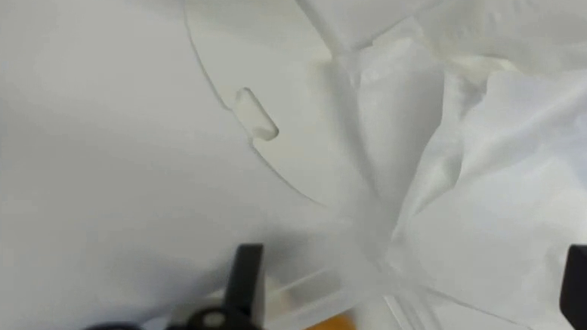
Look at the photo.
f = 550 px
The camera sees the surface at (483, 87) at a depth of 27 centimeters.
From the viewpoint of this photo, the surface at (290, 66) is 29 centimeters away.
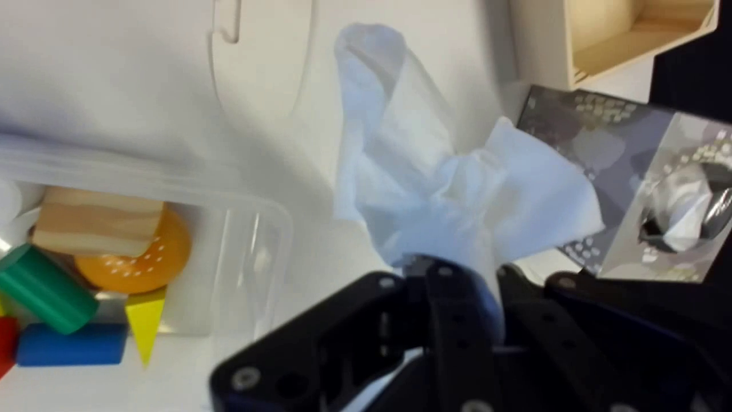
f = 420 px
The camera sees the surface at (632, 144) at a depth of 27 centimeters.
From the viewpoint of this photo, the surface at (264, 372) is 9 centimeters away.
